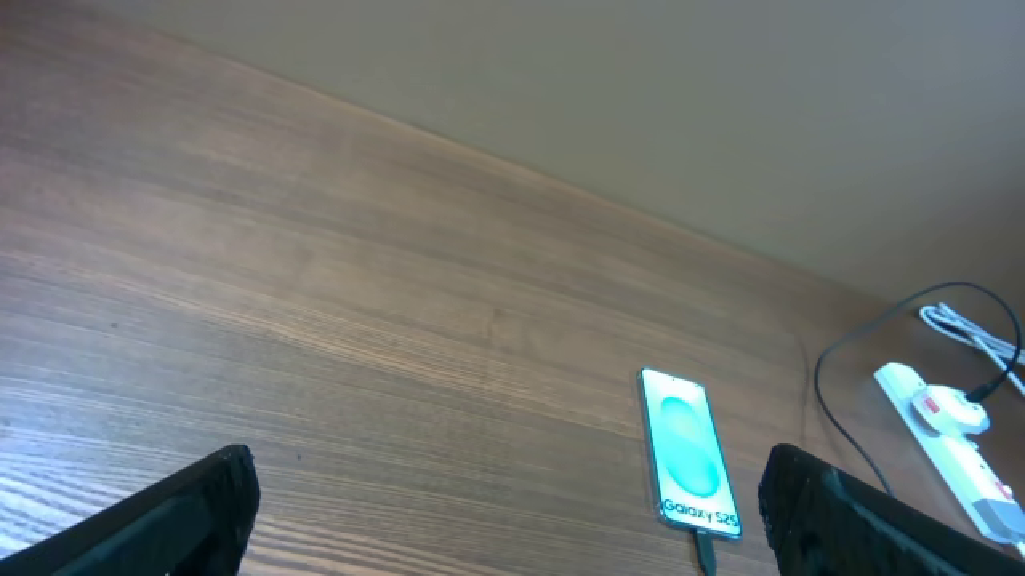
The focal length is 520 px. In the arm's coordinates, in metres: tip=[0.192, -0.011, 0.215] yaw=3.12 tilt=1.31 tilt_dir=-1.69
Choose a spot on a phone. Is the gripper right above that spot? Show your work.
Phone: at (689, 463)
Where the gripper would land: below the picture
Gap right in the picture: about 0.240 m
Gap up in the picture: about 0.170 m
Picture right, in the arm's axes = (cos(yaw), sin(yaw)) = (cos(3.12), sin(3.12)) = (-1.000, 0.022)
Picture up, in the arm's axes = (-sin(yaw), cos(yaw)) = (-0.022, -1.000)
Move = gap right * picture right + gap up * picture up = 0.240 * (-1.000, 0.022) + 0.170 * (-0.022, -1.000) = (-0.244, -0.165) m
New position = tip + move = (0.192, -0.011) + (-0.244, -0.165) = (-0.052, -0.176) m
Length of the move = sqrt((-0.244)^2 + (-0.165)^2) = 0.295 m
Lined up (within 0.02 m)? 0.295 >= 0.02, so no
